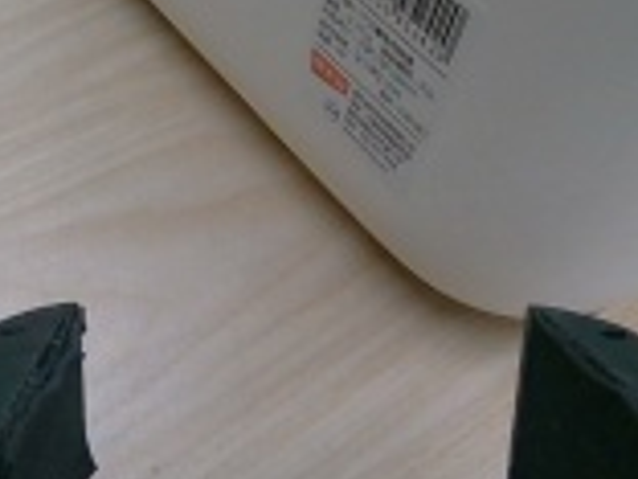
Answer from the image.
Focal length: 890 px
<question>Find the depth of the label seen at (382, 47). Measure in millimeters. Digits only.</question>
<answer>142</answer>
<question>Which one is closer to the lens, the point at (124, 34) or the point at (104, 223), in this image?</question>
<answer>point at (104, 223)</answer>
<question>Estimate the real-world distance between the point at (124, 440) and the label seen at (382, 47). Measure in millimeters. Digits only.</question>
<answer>76</answer>
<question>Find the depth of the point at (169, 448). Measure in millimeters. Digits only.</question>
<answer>146</answer>
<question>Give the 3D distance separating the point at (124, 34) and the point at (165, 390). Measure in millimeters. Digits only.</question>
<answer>94</answer>
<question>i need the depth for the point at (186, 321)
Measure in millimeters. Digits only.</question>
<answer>162</answer>
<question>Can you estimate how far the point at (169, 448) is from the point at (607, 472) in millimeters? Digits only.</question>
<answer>82</answer>
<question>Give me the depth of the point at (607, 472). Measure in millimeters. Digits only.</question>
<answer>83</answer>
